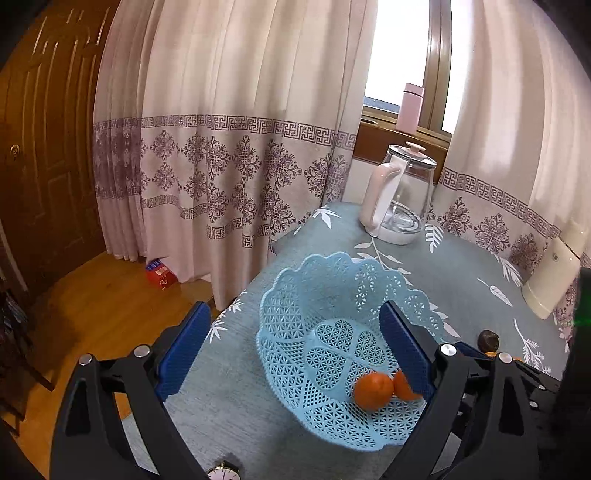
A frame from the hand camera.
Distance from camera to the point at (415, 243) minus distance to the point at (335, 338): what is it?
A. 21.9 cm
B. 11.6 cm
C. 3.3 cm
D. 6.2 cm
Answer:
A
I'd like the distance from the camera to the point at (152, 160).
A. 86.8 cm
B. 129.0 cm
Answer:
A
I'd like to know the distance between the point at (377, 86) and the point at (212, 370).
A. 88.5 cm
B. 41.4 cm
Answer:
A
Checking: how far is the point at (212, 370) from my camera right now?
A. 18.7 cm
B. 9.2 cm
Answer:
A
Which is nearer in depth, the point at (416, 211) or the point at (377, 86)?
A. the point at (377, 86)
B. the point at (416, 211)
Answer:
B
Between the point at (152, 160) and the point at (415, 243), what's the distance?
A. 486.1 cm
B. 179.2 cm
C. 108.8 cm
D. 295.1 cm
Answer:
C
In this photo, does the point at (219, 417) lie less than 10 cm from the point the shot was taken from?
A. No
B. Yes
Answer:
A
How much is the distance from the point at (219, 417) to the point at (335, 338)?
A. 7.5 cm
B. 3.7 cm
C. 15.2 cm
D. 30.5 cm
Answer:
C
